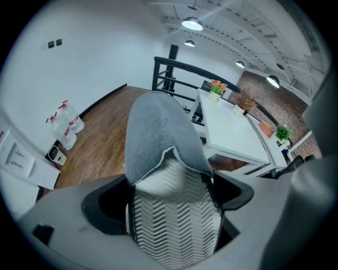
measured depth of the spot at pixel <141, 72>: 7.3 ft
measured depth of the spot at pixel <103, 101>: 5.1 ft
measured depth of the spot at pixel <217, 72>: 11.3 ft
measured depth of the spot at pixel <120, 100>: 5.6 ft
